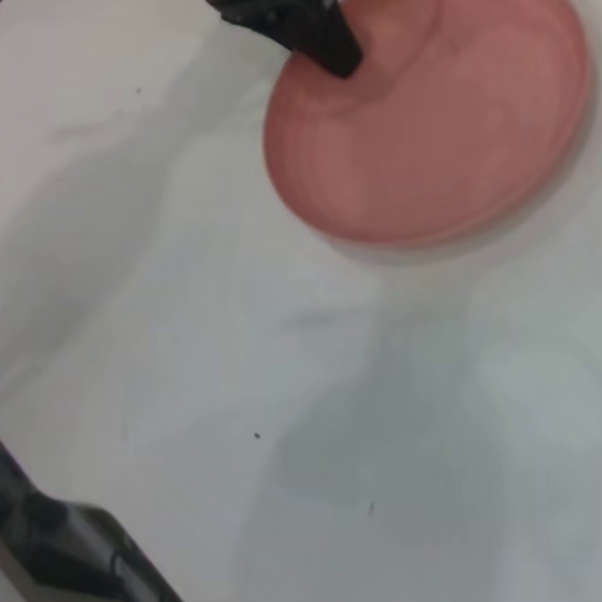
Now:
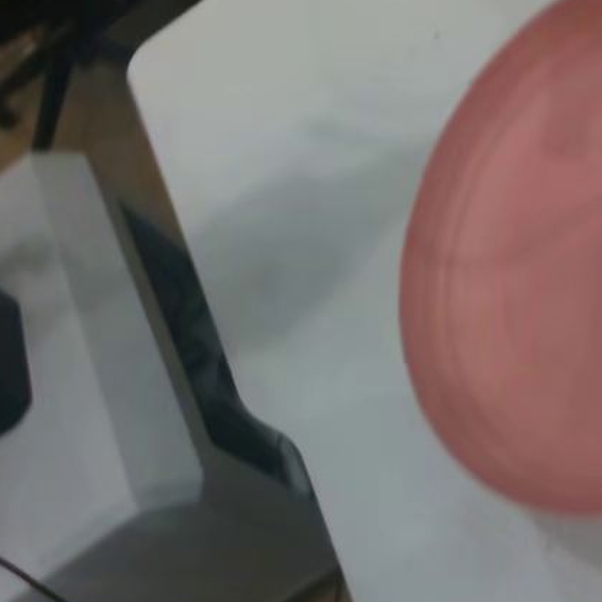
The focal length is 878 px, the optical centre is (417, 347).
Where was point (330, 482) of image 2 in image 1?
[155, 532]
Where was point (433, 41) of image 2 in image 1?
[139, 107]
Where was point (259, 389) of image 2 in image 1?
[58, 474]
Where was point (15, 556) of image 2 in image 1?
out of view
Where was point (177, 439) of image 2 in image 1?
out of view
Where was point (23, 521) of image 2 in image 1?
out of view
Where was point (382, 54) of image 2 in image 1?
[93, 131]
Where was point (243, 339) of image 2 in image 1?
[28, 432]
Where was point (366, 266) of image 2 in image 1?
[134, 324]
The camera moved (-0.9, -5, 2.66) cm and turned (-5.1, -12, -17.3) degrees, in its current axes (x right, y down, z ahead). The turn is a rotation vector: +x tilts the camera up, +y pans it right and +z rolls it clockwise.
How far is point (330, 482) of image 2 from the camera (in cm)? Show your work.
Match in image 1: (155, 532)
Lens distortion: small
Without the rotation = (155, 532) rotated by (5.1, 12, 17.3) degrees = (317, 392)
Parallax in y = 392 − 482 = -90 px
Pixels from centre = 392 − 347 = 45 px
Depth = (focal length × move down − pixels from centre × move ahead) / parallax = (878 × (-5) − 45 × 2.66) / (-90) = (-4390 − 119.7) / (-90) = -4509.7 / (-90) = 50.1 cm
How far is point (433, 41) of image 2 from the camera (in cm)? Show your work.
Match in image 1: (139, 107)
Lens distortion: small
Without the rotation = (139, 107) rotated by (5.1, 12, 17.3) degrees = (417, -14)
Parallax in y = -14 − 41 = -55 px
Pixels from centre = -14 − 347 = -361 px
Depth = (focal length × move down − pixels from centre × move ahead) / parallax = (878 × (-5) − (-361) × 2.66) / (-55) = (-4390 − (-960.26)) / (-55) = -3429.74 / (-55) = 62.4 cm
